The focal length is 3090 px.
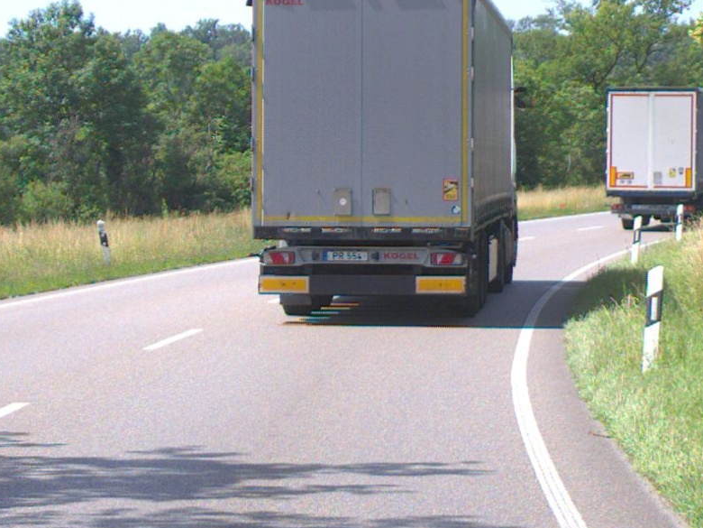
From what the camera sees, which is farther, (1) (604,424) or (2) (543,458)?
(1) (604,424)

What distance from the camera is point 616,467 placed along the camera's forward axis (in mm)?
17686

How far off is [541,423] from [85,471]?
461 centimetres

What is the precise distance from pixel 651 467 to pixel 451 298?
59.2 feet

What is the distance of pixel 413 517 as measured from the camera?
1485 cm

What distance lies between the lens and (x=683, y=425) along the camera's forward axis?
18560mm

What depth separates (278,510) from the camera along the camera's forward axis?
15.1 meters

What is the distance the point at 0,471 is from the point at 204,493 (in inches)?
63.2

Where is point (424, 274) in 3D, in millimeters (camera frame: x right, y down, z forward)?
(826, 120, 35028)

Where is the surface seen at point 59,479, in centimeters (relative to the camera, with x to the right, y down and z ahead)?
(-157, 115, 1654)

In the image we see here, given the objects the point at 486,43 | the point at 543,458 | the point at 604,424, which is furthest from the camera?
the point at 486,43

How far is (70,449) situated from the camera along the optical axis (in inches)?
727

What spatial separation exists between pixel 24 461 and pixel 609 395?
688cm

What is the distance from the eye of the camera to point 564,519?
583 inches

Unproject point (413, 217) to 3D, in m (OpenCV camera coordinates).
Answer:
(0.68, -0.51, 34.39)

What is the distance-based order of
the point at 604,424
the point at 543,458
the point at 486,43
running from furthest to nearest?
the point at 486,43, the point at 604,424, the point at 543,458

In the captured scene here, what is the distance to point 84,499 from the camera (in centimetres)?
1538

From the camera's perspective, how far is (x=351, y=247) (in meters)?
34.5

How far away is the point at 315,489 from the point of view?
1624cm

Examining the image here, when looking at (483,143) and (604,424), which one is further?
(483,143)

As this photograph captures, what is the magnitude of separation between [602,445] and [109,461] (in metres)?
3.22

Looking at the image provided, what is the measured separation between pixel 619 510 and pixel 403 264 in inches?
762
